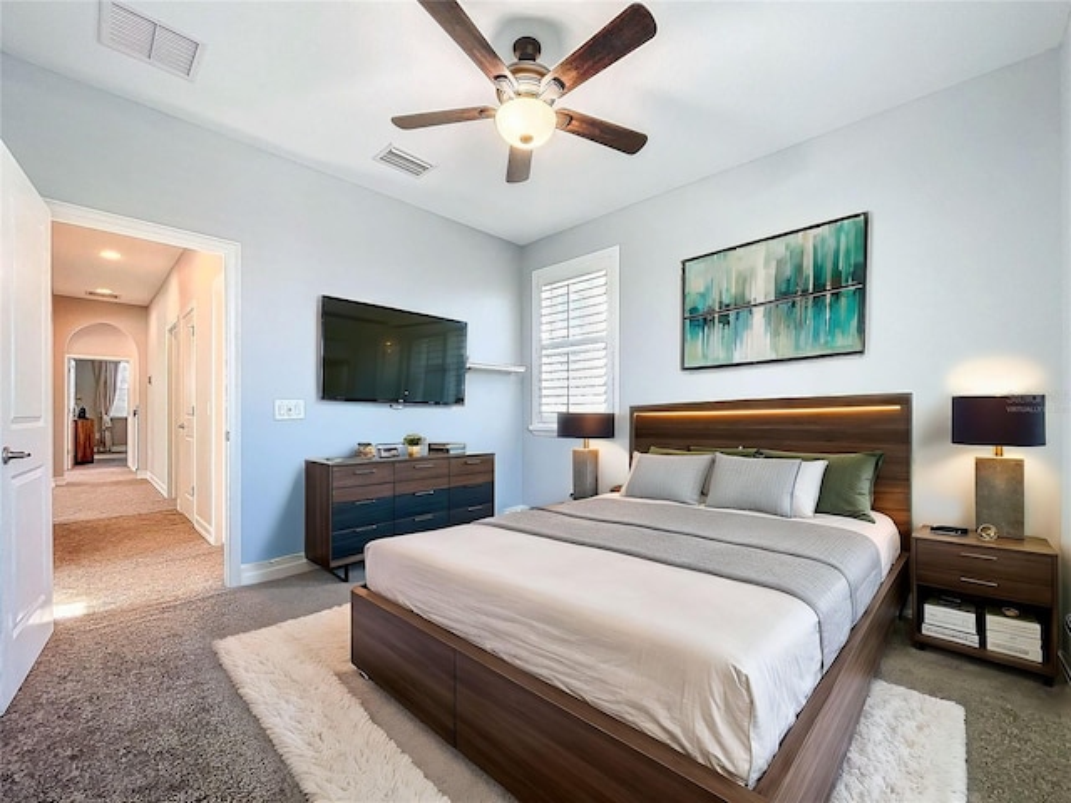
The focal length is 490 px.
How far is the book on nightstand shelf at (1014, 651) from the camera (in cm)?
217.6
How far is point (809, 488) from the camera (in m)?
2.68
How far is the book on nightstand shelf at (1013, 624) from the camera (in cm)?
220.5
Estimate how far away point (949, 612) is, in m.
2.35
